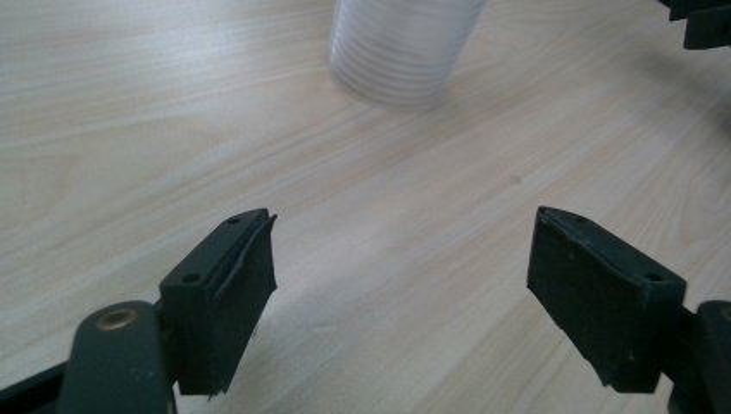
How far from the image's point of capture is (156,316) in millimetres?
63

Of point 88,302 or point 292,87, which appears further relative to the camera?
point 292,87

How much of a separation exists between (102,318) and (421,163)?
5.87 inches

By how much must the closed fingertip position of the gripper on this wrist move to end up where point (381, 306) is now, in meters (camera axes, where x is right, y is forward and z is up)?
(-0.004, 0.027, -0.029)

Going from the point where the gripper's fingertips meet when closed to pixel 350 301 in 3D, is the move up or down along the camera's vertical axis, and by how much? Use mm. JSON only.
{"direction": "down", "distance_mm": 27}

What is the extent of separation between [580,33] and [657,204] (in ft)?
0.598

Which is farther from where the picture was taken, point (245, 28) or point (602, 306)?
point (245, 28)

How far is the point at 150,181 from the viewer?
0.477ft

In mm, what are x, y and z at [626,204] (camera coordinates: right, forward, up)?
(146, 208, 2)

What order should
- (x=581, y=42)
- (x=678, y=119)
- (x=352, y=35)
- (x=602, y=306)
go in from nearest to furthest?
(x=602, y=306)
(x=352, y=35)
(x=678, y=119)
(x=581, y=42)

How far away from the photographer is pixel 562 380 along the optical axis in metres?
0.141

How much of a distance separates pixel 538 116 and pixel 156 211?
0.218m

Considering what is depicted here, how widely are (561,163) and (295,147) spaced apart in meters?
0.150

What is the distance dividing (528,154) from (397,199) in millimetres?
91

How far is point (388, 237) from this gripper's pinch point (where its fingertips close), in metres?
0.045

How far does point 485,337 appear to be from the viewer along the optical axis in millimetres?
143

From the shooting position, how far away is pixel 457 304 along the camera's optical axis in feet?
0.485

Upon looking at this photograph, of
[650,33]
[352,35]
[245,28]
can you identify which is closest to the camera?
[352,35]

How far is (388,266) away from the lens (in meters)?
0.150

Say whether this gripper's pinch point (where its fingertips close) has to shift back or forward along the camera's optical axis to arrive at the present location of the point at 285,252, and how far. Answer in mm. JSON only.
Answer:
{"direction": "forward", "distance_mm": 29}

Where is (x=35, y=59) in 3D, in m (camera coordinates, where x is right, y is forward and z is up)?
(-0.146, 0.165, 0.065)

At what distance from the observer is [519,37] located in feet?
0.947

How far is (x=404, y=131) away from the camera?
7.72 inches

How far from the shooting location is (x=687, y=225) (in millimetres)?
211

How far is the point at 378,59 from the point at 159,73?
10.5 centimetres

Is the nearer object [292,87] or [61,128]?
[61,128]

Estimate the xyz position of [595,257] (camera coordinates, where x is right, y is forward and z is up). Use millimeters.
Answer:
(46, 74, -10)
